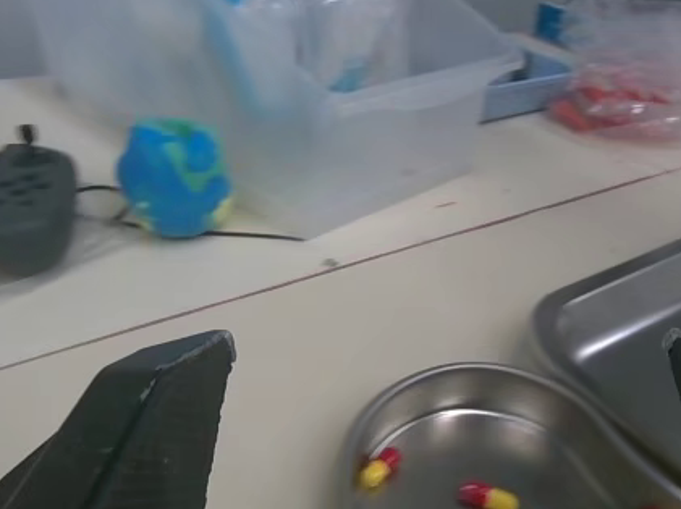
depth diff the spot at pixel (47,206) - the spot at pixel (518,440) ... 3 inches
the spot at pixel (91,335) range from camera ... 12 inches
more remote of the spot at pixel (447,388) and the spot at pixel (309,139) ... The spot at pixel (309,139)
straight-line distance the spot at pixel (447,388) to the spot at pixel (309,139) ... 6 inches
